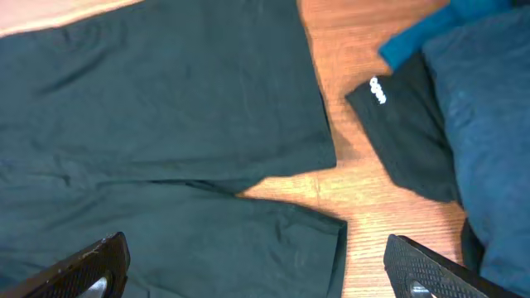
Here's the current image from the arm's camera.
I need to line up with the white logo located at <378, 90>. How far sideways?
Answer: Right 122 millimetres.
How far forward is the white logo located at <378, 90>, measured from the fingertips along where the gripper points?
Answer: 215 millimetres.
